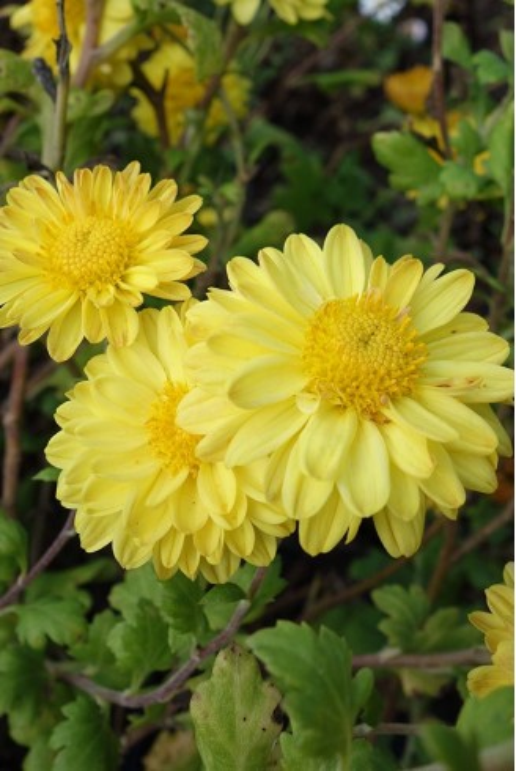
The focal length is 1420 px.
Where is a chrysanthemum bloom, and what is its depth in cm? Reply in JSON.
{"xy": [156, 468], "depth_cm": 23.1}
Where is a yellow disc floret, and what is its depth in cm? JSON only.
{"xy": [362, 354], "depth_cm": 22.7}
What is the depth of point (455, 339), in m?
0.232
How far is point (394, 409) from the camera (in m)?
0.223
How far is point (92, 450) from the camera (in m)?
0.232
